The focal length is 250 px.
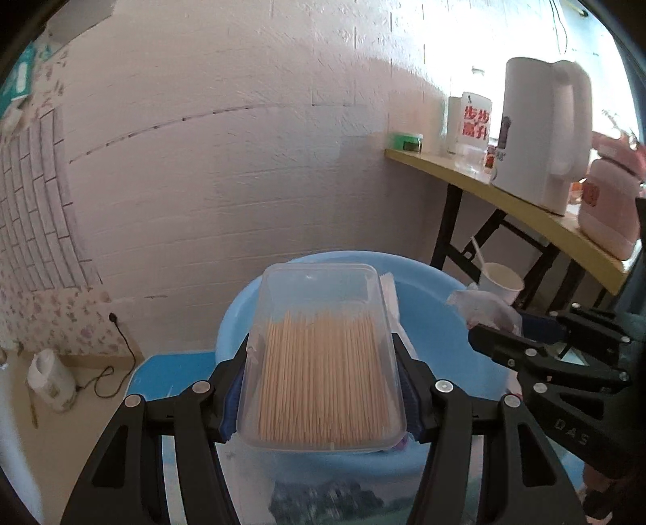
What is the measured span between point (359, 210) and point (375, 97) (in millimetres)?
304

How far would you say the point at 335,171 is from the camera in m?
0.573

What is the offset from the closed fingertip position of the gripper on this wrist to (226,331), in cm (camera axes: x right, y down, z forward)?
(-7.8, 1.3, 5.9)

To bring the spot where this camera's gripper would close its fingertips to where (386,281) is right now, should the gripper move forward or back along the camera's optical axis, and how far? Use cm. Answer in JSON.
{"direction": "forward", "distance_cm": 15.8}

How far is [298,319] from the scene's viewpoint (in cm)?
10.6

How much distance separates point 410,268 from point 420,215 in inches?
18.86

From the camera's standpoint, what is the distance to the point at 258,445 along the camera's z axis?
0.227 feet

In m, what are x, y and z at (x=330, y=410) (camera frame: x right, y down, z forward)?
(0.003, 0.049, 0.080)

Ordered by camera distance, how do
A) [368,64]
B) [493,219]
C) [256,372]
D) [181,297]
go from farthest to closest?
[181,297]
[493,219]
[368,64]
[256,372]

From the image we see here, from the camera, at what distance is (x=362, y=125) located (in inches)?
20.46

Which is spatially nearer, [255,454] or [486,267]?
[255,454]

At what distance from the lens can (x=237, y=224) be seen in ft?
1.932

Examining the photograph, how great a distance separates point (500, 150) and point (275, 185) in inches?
18.79

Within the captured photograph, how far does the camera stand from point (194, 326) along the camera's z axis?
2.402 feet

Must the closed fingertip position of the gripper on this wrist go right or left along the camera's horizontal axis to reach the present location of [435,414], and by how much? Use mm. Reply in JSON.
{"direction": "right", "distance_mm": 36}

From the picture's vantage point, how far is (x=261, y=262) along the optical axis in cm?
66.5

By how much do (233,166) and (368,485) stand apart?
608 mm

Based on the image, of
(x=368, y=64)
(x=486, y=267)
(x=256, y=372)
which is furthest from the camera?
(x=368, y=64)

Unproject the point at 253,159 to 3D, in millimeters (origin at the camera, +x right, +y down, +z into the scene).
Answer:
(-158, -262, 512)

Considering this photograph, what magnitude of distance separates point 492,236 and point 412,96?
41.4cm

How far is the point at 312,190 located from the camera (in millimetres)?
588

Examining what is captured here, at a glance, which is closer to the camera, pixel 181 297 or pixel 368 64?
pixel 368 64

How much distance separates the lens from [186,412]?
0.058 metres

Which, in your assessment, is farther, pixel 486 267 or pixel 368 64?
pixel 368 64

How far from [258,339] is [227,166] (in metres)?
0.529

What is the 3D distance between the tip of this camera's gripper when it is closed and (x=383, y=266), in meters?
0.190

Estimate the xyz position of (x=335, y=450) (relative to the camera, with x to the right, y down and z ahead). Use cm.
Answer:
(0.5, 6.0, 6.9)
